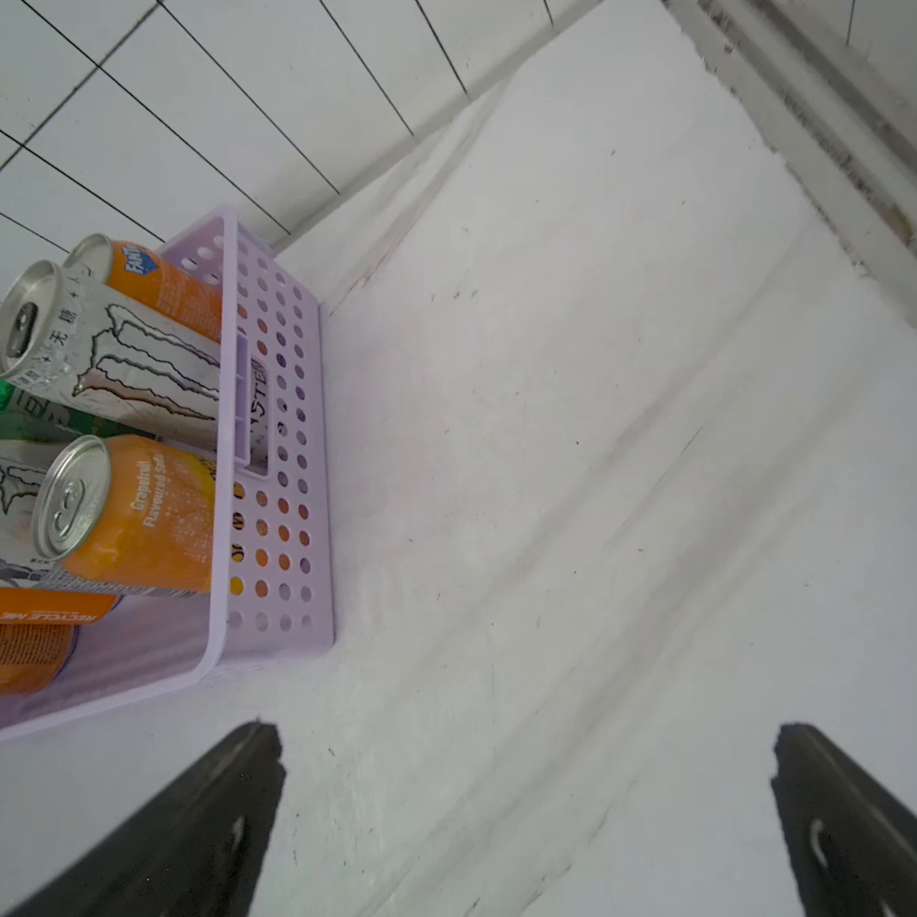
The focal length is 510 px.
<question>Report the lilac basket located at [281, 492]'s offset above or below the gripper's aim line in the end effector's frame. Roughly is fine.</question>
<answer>Down 5 centimeters.</answer>
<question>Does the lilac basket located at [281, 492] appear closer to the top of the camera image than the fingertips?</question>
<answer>Yes.</answer>
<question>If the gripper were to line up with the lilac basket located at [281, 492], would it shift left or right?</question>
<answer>Left.</answer>
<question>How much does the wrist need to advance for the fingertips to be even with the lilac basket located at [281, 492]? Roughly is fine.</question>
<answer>~18 centimeters.</answer>
